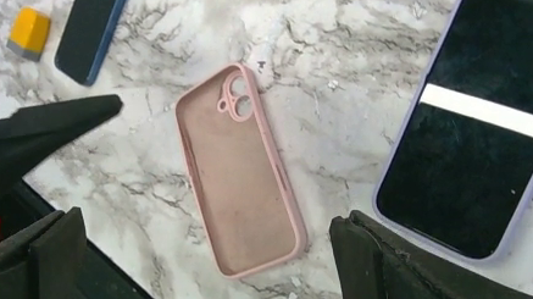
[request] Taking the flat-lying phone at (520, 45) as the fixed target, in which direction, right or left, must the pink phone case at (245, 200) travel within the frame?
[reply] right
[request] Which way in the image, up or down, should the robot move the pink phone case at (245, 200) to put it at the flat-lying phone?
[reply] up
